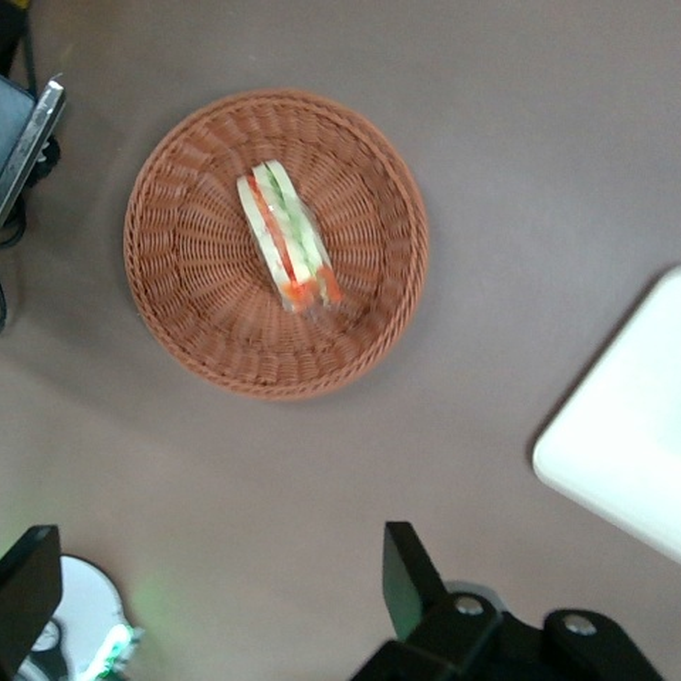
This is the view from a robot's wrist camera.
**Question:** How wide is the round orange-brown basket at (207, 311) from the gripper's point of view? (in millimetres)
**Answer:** 294 millimetres

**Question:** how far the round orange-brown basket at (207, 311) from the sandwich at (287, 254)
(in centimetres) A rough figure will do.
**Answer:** 16 centimetres

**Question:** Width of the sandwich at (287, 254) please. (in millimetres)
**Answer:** 51 millimetres

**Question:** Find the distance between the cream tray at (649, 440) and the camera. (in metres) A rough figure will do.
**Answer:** 0.60 metres

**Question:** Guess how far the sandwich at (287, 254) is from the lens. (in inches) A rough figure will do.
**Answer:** 19 inches

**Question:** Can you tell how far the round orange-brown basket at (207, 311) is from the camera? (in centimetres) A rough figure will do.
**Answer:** 59 centimetres

